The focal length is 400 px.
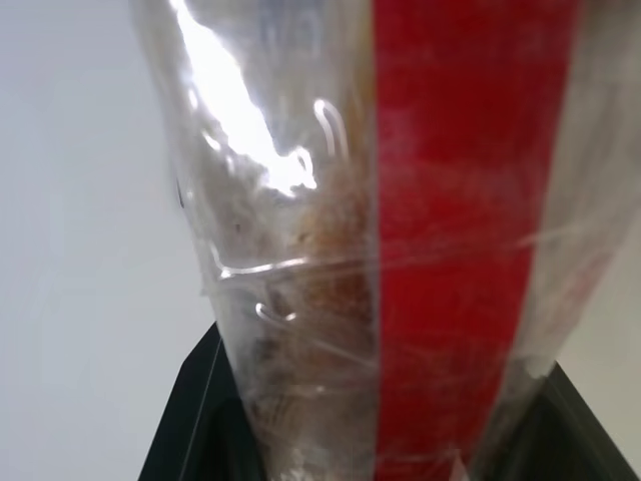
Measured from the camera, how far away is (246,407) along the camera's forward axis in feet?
0.22

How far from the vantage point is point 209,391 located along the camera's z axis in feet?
0.21

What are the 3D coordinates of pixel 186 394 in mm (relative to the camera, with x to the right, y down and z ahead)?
(-23, 26, 66)

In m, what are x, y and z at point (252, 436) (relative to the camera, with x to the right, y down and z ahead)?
(-0.011, 0.032, 0.064)

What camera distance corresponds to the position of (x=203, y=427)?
0.06 meters

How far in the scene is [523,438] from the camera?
0.233 ft

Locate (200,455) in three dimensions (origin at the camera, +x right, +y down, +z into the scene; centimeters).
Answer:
(-1.7, 3.1, 5.7)

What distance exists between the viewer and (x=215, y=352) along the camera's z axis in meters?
0.07

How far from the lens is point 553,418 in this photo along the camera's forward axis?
67mm

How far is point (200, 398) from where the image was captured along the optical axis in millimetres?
64

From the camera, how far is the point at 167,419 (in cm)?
6.4

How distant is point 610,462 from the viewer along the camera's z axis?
0.06 meters
